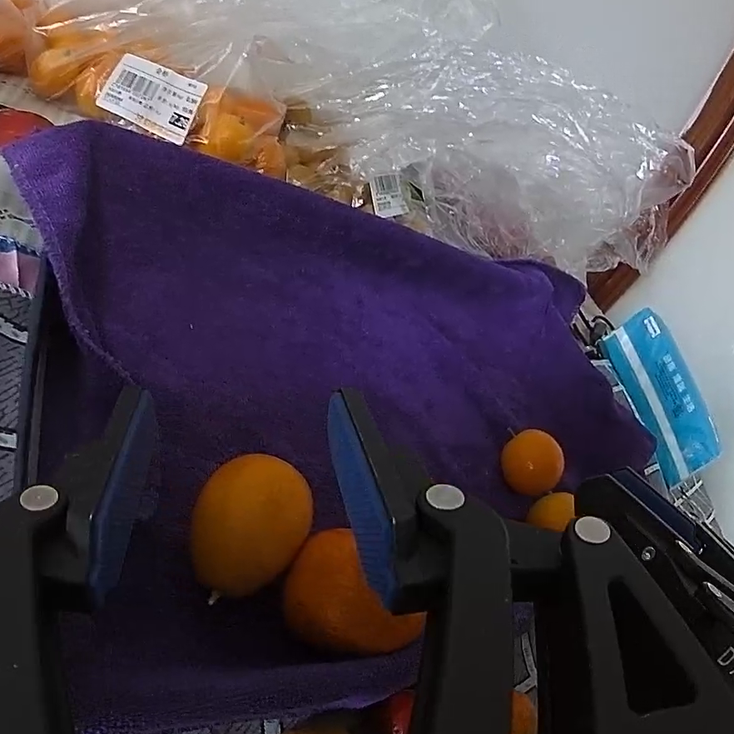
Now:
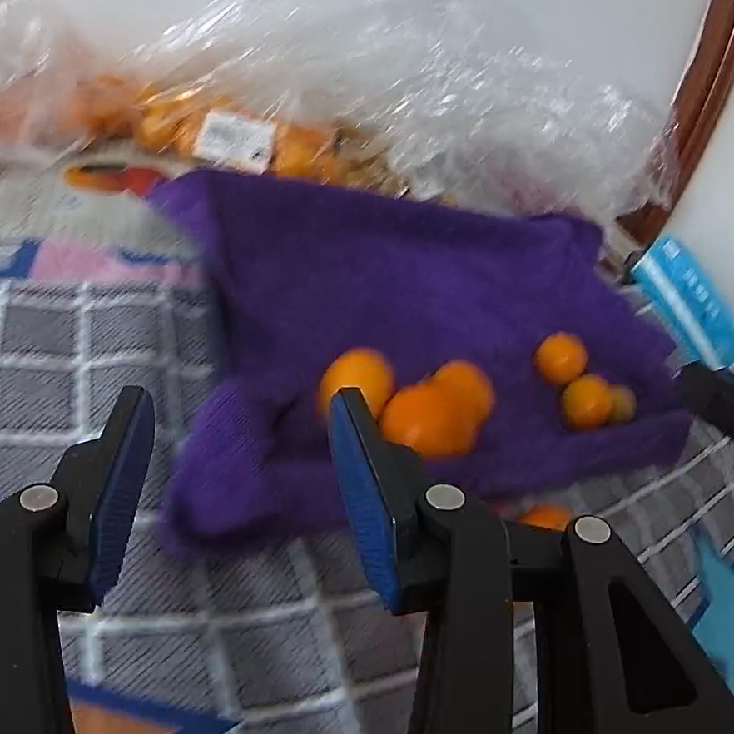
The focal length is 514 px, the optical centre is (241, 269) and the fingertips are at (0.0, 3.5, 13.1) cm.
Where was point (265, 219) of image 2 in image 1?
[162, 207]
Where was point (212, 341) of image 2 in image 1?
[30, 399]
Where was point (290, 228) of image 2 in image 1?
[199, 226]
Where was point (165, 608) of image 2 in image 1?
out of view
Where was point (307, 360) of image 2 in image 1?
[199, 436]
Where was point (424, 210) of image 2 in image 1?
[384, 232]
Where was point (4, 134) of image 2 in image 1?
out of view
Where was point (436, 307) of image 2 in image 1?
[385, 366]
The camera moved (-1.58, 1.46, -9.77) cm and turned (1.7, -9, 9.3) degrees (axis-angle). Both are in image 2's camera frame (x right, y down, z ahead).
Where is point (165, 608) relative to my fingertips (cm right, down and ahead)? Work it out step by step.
Same point in image 1: out of view, so can't triangulate
Estimated depth ~ 14.5 cm
Right of the camera ~ -2.6 cm
Down from the camera ~ 11.5 cm
From the fingertips = (right, down, depth) - fingertips = (-2.6, 11.5, 14.5) - (0.0, 3.5, 13.1) = (-2.6, 8.0, 1.4) cm
Would the fingertips close on that exact spot? no
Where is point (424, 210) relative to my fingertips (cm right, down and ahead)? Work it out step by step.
Same point in image 1: (384, 232)
Lens distortion: too large to triangulate
Estimated depth ~ 35.3 cm
Right of the camera ~ 13.3 cm
Down from the camera ~ -4.2 cm
From the fingertips = (right, down, depth) - fingertips = (13.3, -4.2, 35.3) - (0.0, 3.5, 13.1) = (13.3, -7.7, 22.2) cm
Would the fingertips close on that exact spot? no
